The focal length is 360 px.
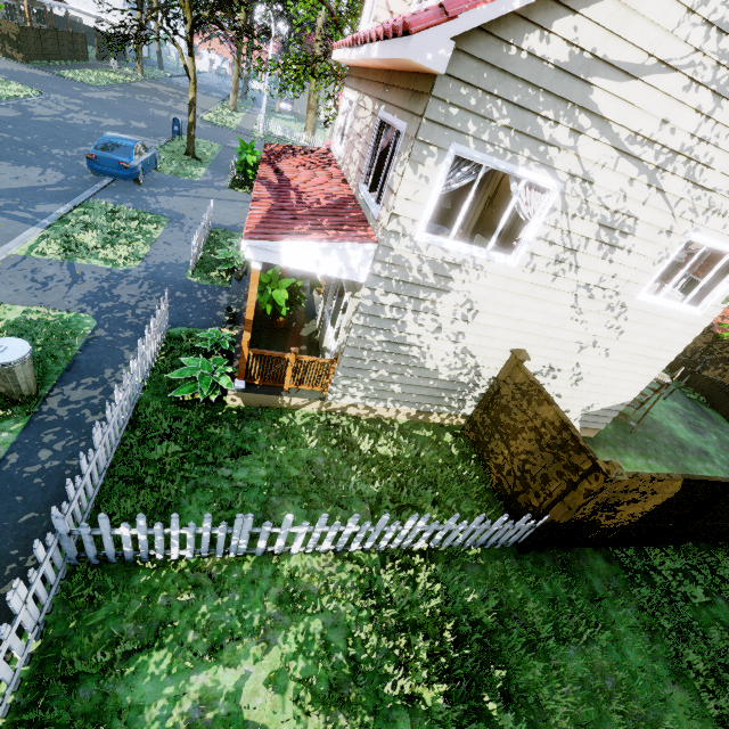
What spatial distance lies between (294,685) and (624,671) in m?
5.12

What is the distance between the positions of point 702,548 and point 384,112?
1148 centimetres

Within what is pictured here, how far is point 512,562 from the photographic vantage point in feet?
21.4

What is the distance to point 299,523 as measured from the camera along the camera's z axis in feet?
19.3

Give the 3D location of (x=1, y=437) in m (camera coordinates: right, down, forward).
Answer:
(-5.62, 1.14, 5.64)

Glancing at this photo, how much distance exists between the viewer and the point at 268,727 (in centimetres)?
400

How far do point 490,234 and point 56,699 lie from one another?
12.2m

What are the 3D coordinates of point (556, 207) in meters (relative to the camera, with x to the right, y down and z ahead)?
(3.09, -2.52, 5.86)

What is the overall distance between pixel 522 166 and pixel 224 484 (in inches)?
267

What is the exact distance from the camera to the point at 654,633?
6285 millimetres

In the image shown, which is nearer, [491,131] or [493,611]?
[491,131]

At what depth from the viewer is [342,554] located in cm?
571

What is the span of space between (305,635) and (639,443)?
36.3 feet

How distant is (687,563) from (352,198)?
1049 centimetres

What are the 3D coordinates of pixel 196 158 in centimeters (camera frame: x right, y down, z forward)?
(-950, -1162, 2061)

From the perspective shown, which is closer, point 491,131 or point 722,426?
point 491,131

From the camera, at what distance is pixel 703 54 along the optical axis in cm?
484

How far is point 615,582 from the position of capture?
6863 millimetres

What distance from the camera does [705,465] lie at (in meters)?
11.2

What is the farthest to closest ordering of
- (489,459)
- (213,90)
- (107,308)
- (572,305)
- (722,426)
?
(213,90)
(722,426)
(107,308)
(489,459)
(572,305)

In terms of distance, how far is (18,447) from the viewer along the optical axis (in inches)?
221

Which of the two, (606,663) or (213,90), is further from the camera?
(213,90)

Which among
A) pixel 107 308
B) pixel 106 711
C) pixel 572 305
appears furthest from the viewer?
pixel 107 308
